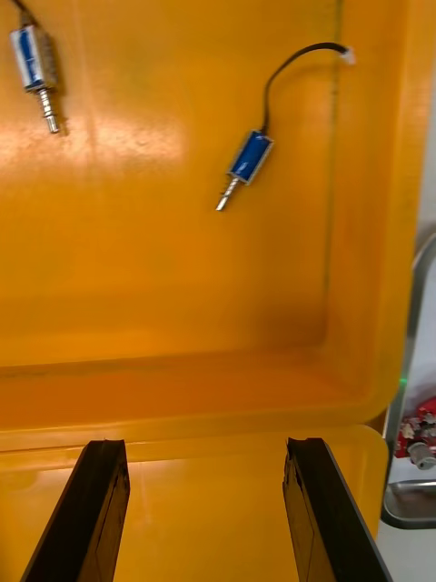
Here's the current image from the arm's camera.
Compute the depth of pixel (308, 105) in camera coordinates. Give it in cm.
22.0 centimetres
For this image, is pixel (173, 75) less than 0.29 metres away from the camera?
yes
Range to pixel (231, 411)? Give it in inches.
8.2 inches
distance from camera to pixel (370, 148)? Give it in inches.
7.4 inches
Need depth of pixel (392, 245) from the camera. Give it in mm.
182 millimetres
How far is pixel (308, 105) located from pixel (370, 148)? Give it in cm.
5.5 centimetres
